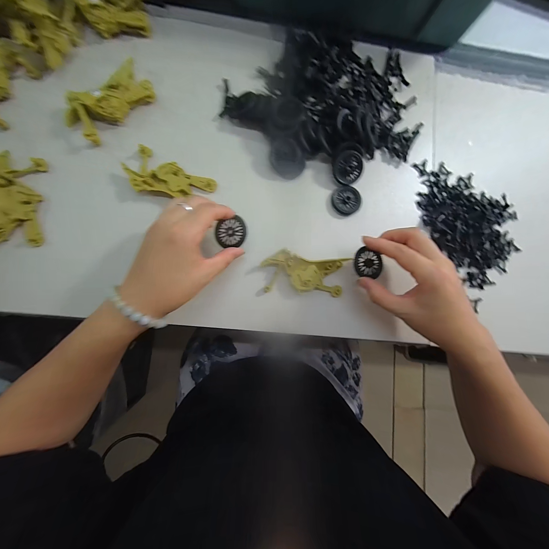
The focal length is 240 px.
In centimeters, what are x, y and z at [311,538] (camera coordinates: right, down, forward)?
(5.2, 36.4, 32.5)

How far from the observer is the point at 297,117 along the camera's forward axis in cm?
27.2

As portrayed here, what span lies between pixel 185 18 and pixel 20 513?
0.586m

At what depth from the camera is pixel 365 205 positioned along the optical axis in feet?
0.996

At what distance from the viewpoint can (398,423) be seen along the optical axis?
1.077 metres

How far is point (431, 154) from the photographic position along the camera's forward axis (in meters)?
0.317

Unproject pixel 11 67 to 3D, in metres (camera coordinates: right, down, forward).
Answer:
(-0.299, -0.235, 0.268)

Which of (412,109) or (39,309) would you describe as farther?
(412,109)

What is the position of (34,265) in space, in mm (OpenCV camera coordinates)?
(-266, -10, 262)

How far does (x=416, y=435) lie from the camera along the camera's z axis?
1.024 m

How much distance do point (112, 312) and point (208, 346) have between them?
27.8 centimetres

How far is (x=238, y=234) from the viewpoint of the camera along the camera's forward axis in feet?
0.836

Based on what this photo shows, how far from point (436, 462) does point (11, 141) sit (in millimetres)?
1496

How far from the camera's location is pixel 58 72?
0.900 ft

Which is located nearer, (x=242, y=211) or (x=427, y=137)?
(x=242, y=211)

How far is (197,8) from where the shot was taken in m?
0.312

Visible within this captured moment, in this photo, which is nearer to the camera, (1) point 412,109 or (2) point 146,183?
(2) point 146,183

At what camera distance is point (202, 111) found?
0.956ft

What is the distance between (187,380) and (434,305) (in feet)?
1.348

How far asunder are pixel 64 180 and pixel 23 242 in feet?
0.268

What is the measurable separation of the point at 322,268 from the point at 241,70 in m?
0.270
